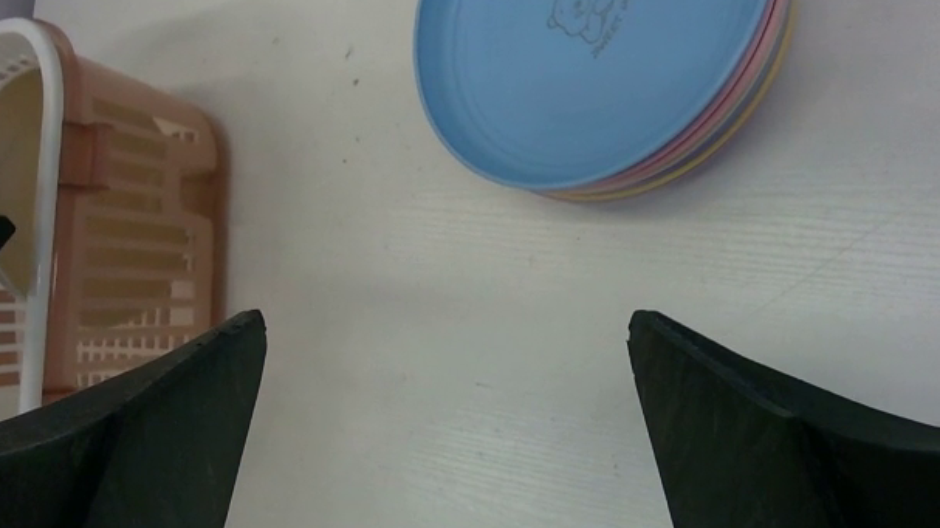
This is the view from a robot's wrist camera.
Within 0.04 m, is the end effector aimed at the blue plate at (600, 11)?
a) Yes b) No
b
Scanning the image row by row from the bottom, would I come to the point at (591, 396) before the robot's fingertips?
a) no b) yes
b
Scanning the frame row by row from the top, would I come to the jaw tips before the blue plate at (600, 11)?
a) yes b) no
b
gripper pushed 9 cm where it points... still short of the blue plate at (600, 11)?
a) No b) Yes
b
